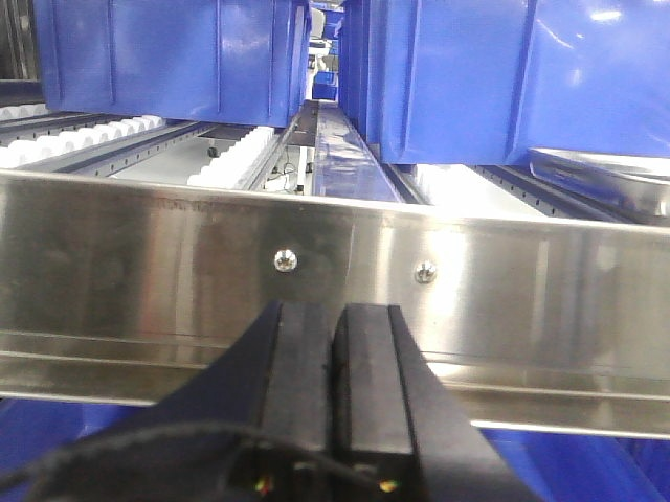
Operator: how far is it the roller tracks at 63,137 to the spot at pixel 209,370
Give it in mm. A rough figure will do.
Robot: Best guess: 432 mm.
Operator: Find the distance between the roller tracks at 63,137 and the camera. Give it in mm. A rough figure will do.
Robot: 448 mm or so.
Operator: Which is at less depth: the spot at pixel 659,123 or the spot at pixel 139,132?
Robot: I'd say the spot at pixel 659,123.
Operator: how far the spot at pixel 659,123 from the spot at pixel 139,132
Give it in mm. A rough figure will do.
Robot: Somewhere around 540 mm.
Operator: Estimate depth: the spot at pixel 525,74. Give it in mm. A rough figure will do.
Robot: The camera is 451 mm from the spot at pixel 525,74.
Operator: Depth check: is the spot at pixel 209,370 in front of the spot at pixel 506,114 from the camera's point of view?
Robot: yes
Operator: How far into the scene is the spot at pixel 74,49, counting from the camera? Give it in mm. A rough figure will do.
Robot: It's roughly 664 mm from the lens.
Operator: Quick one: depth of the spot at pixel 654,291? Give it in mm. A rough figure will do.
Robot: 218 mm.
